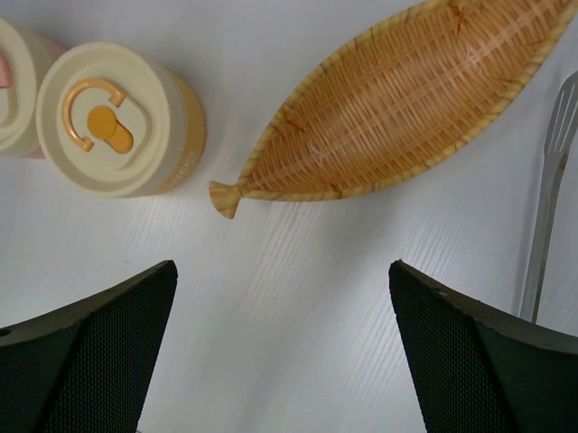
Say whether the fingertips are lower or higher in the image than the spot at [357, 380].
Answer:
higher
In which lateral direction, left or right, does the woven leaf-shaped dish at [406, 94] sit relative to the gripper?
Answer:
right
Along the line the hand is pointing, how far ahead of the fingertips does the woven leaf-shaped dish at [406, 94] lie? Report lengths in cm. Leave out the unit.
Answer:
16.5
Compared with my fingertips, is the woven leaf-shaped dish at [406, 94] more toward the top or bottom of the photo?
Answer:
top
